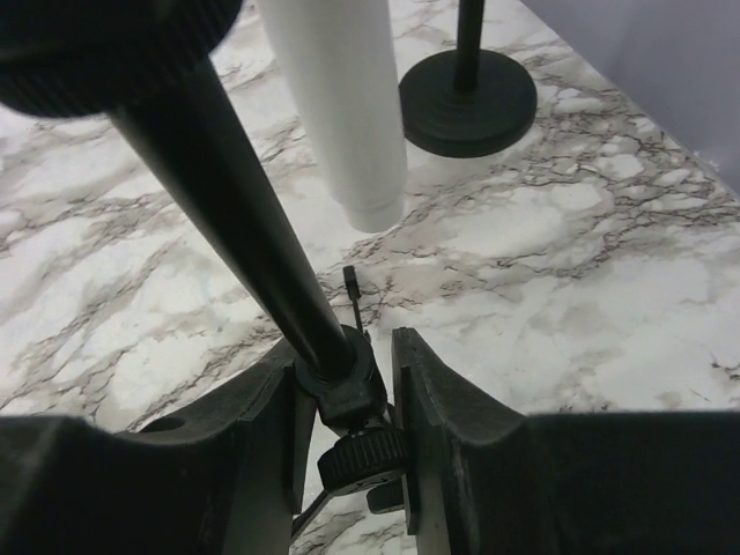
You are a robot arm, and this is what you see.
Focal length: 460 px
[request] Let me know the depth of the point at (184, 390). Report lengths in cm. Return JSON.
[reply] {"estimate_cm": 27.4}
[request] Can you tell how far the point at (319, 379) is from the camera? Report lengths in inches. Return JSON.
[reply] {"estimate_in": 4.6}
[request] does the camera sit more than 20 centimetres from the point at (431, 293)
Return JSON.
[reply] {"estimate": true}
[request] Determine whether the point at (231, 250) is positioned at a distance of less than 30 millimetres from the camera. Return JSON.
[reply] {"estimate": false}
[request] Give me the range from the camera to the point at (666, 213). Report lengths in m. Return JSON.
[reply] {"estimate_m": 0.294}
